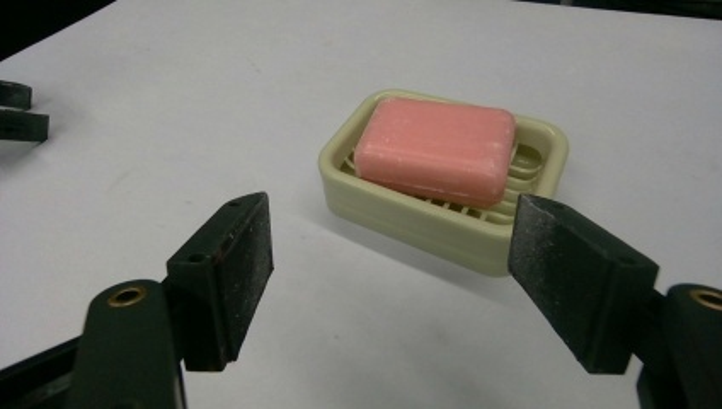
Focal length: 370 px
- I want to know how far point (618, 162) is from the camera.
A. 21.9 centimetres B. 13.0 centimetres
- A
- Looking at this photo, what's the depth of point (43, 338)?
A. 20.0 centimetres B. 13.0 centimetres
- A
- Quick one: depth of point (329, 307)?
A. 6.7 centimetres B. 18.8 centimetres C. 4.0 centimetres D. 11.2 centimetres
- B
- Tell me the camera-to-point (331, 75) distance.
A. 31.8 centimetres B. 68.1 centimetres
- A
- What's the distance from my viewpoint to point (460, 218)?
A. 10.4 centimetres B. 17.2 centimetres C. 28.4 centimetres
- B
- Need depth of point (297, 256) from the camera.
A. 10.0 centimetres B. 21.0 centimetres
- B
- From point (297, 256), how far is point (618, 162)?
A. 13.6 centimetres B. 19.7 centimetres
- B
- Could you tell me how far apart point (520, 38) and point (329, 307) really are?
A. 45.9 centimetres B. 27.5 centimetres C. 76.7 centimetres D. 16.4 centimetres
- B
